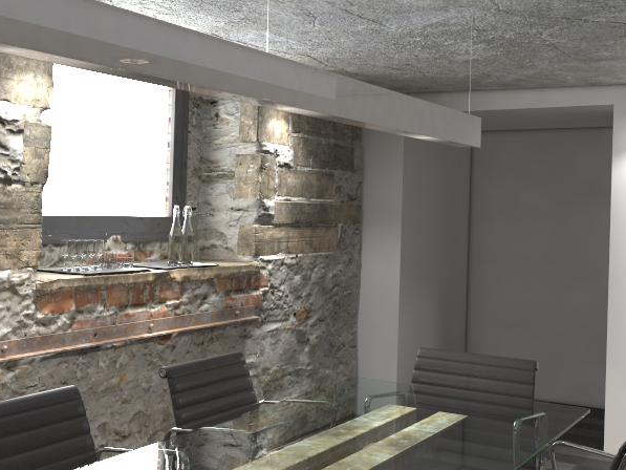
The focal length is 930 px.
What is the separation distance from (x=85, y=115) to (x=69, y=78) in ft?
0.67

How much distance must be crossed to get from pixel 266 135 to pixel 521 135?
2.74 m

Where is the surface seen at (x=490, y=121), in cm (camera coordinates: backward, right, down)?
(-653, 122, -79)

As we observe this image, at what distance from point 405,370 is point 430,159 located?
1.47 meters

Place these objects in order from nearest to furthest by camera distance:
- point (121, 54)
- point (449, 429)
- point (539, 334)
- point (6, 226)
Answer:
point (121, 54)
point (449, 429)
point (6, 226)
point (539, 334)

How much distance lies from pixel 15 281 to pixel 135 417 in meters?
1.01

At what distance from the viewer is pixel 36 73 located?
3548mm

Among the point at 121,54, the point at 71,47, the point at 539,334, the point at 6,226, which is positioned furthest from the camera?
the point at 539,334

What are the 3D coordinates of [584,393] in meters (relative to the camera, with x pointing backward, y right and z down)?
(-6.97, 1.96, 1.15)

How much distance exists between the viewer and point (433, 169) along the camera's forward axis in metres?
6.62

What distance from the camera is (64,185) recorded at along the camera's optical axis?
427cm

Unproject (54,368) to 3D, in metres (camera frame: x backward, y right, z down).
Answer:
(-3.69, -1.04, 0.54)

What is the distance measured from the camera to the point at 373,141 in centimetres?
622

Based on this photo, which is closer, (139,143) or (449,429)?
(449,429)

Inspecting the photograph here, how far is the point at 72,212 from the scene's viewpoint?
4.33m

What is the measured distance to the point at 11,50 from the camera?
149 cm

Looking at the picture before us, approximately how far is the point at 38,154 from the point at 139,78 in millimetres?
1914

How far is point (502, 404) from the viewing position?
337cm

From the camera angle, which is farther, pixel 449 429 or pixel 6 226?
pixel 6 226

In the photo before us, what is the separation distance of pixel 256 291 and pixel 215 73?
3195mm

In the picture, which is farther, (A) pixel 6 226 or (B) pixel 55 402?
(A) pixel 6 226

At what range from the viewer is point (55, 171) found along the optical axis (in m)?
4.21

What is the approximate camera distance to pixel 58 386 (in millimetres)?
3731
